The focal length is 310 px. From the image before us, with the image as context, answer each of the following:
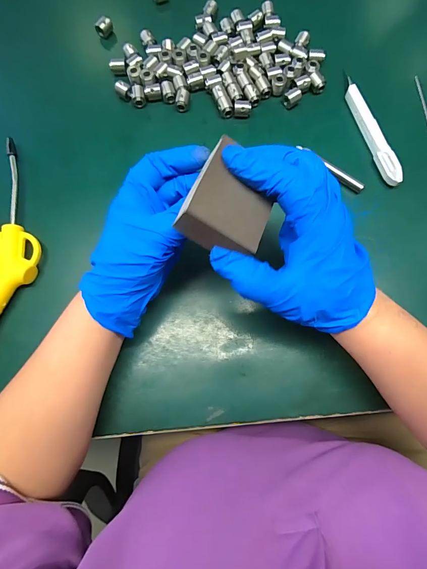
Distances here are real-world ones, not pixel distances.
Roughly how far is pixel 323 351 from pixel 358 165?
204 mm

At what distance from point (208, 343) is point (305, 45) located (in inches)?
14.05

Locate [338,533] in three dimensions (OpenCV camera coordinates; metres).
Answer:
(0.076, 0.151, 0.189)

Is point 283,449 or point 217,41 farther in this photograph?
point 217,41

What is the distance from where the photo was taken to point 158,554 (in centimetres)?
17.6

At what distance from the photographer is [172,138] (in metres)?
0.354

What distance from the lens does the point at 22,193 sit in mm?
330

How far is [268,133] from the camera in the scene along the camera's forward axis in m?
0.345

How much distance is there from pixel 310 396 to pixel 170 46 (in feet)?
1.341

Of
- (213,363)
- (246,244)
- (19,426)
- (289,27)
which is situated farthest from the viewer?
(289,27)

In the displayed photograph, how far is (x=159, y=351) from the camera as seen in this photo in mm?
295

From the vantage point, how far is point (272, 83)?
347 millimetres

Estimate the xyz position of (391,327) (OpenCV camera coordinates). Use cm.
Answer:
(12.7, 3.1, 22.2)

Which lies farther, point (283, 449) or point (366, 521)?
point (283, 449)

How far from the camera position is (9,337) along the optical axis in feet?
1.021

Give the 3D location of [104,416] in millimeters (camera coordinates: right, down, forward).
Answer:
(-98, 119, 280)

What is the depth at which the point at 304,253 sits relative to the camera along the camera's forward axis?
0.638 ft

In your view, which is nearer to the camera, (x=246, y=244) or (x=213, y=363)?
(x=246, y=244)

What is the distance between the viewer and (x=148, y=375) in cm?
28.8

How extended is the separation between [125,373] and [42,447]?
0.271 feet

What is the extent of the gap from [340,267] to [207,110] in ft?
0.854

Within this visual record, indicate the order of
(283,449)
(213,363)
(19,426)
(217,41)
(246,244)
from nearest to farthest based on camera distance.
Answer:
1. (246,244)
2. (19,426)
3. (283,449)
4. (213,363)
5. (217,41)

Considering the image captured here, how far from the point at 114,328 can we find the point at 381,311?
200 mm
